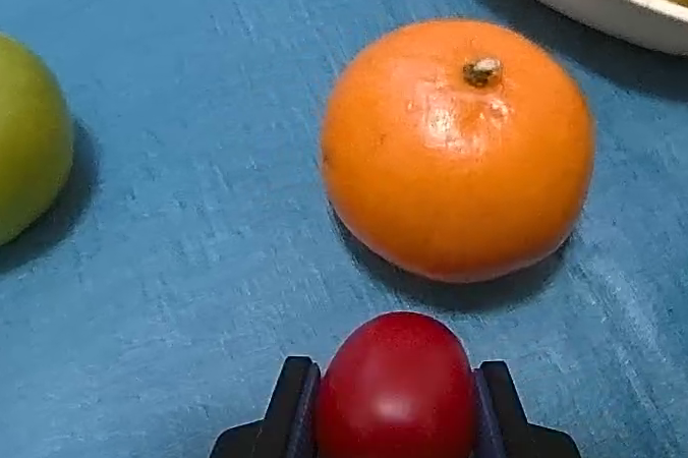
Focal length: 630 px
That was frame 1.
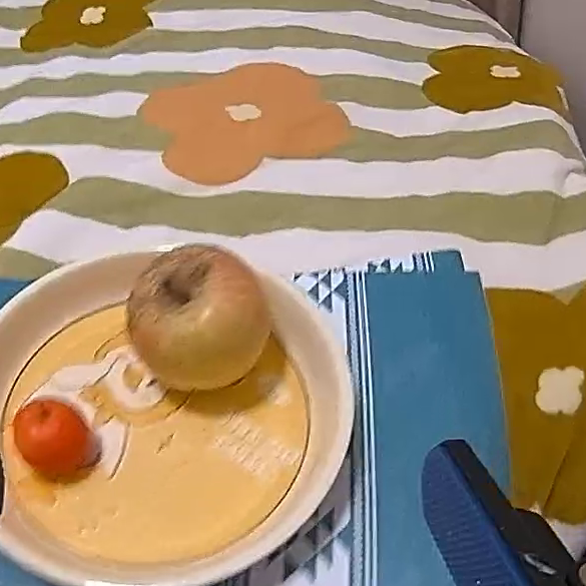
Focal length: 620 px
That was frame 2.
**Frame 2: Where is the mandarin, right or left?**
left

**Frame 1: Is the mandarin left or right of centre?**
right

